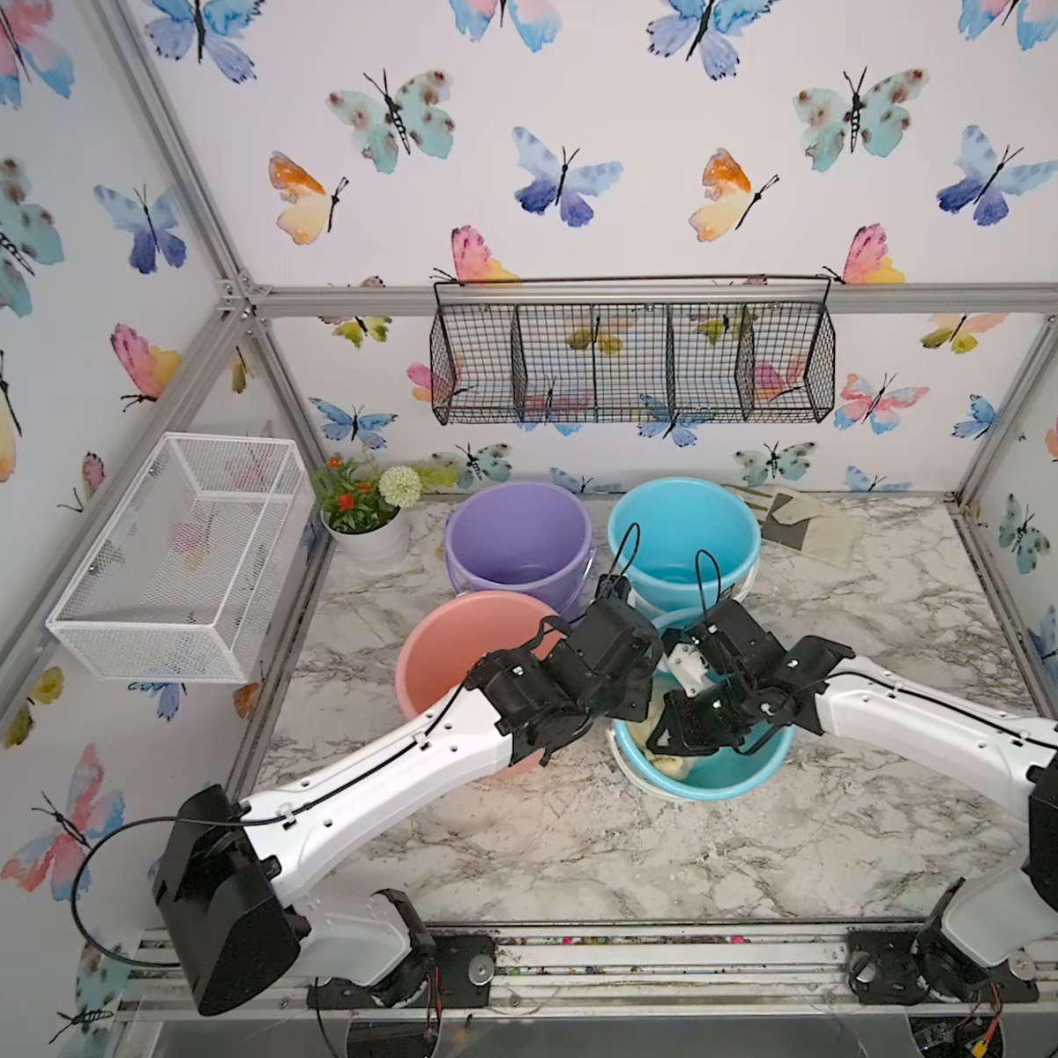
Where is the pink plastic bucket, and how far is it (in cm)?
(433, 644), 83.7 cm
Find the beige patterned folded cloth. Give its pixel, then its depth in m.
(793, 520), 1.198 m
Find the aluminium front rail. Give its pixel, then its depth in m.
(531, 965), 0.764 m
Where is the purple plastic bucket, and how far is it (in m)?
(527, 532), 0.952 m
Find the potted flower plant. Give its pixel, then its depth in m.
(366, 513), 1.021 m
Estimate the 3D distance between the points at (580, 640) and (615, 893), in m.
0.414
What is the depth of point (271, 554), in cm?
70.8
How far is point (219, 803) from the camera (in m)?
0.426
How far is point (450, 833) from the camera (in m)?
0.853
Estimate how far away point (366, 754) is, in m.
0.469
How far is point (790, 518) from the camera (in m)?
1.187
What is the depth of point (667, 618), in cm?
78.1
